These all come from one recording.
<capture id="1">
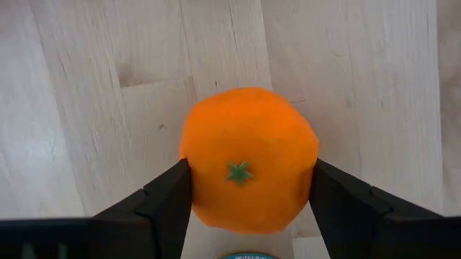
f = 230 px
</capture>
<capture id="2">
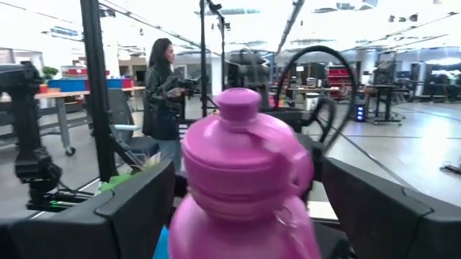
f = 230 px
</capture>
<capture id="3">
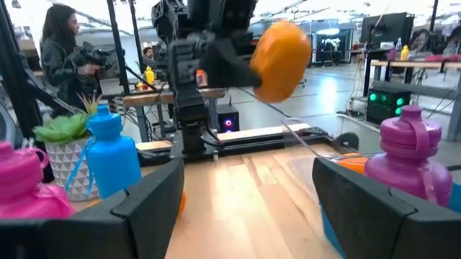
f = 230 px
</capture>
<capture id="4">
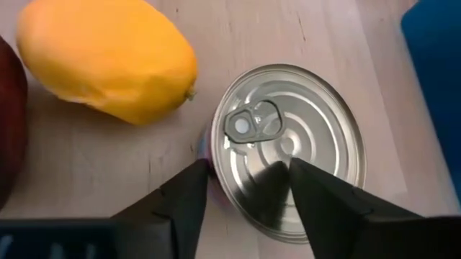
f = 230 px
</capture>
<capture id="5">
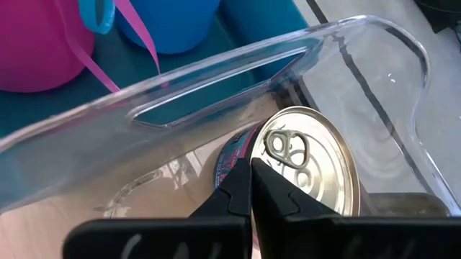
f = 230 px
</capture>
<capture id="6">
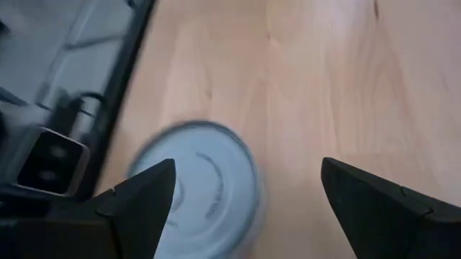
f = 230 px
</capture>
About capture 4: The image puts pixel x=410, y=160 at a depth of 20.2 cm.
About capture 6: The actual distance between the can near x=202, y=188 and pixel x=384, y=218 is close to 8.7 cm.
